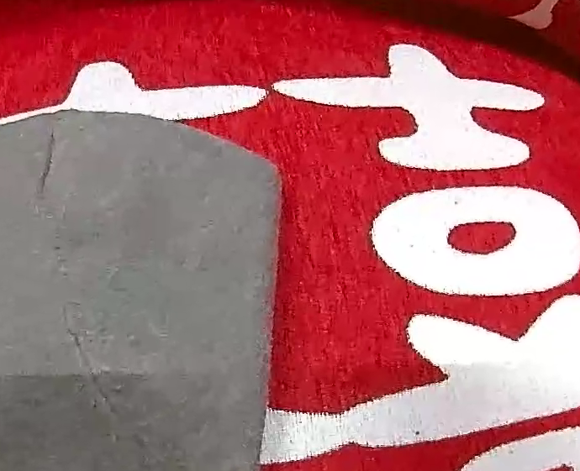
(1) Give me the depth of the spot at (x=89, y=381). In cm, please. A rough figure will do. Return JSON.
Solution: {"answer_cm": 18}
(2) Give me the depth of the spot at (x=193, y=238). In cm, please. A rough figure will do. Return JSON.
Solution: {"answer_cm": 21}
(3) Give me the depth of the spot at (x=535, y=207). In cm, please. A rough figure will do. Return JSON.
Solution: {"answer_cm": 28}
